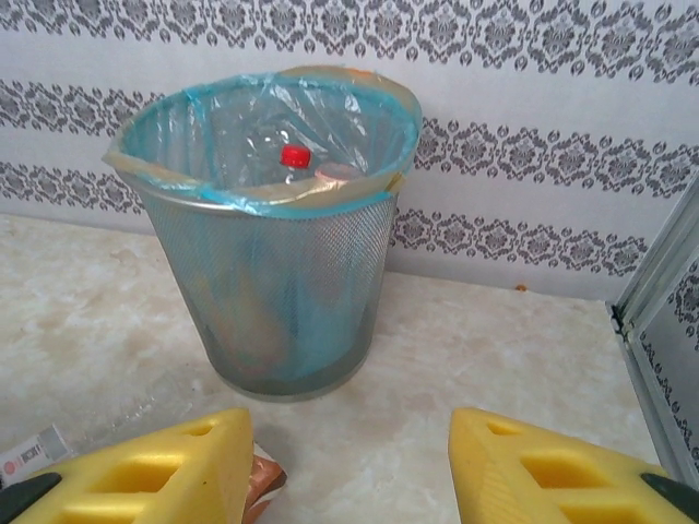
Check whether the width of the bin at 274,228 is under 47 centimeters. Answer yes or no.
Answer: yes
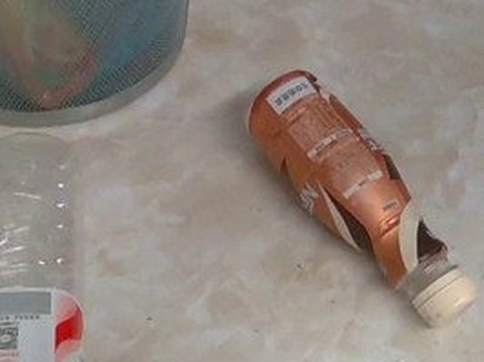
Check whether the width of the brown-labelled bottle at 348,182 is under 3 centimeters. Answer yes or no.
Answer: no
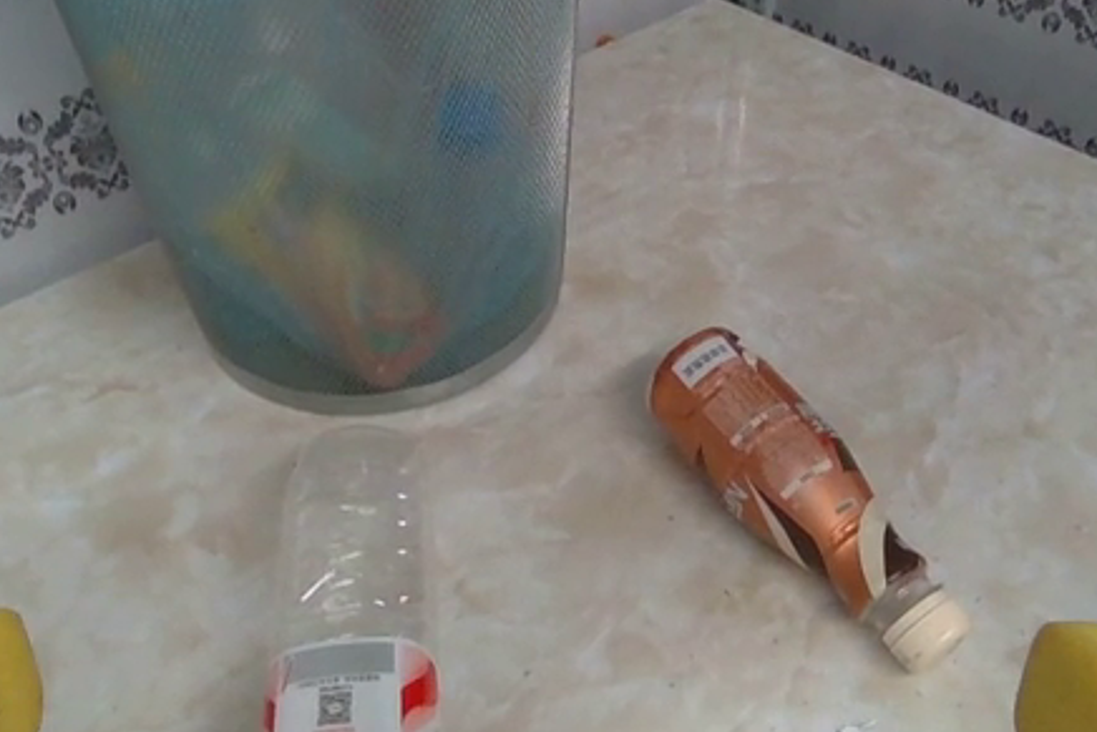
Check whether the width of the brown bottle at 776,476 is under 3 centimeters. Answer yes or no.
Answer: no
